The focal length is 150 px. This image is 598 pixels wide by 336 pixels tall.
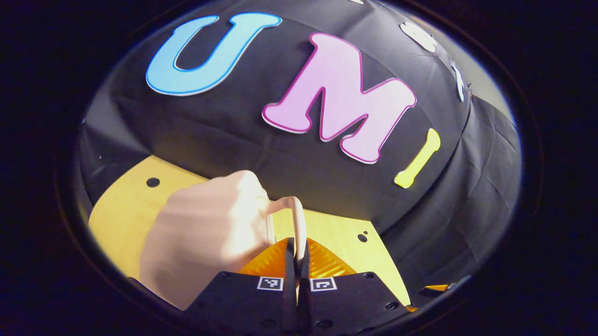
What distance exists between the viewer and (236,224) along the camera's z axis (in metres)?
0.13

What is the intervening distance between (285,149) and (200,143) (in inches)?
9.76

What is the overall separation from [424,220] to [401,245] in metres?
0.23

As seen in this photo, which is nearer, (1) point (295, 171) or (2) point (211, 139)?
(2) point (211, 139)

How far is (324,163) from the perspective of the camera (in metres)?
0.42

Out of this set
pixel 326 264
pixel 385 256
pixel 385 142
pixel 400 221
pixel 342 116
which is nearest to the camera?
pixel 326 264

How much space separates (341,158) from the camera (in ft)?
1.35

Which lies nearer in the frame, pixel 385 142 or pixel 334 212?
pixel 385 142

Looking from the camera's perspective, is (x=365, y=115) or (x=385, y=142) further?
(x=385, y=142)

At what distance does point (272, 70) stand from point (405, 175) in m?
0.60

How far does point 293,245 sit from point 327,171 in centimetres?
34.4

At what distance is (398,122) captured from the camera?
13.85 inches

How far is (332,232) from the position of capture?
562 millimetres

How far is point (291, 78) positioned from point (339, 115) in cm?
14.7

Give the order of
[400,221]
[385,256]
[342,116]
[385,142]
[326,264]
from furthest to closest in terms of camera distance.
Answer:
1. [400,221]
2. [385,256]
3. [385,142]
4. [342,116]
5. [326,264]

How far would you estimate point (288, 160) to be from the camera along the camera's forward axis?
0.41m

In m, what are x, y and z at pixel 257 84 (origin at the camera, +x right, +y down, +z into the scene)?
(-0.093, -0.207, 0.257)

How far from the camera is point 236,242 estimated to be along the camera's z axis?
0.12m

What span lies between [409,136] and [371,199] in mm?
321

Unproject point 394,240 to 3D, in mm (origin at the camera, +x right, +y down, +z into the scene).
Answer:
(583, 493, 725)

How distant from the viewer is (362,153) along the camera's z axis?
1.324 feet

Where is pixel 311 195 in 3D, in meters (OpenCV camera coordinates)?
(0.034, 0.095, 0.521)

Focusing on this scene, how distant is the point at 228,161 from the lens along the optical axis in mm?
402
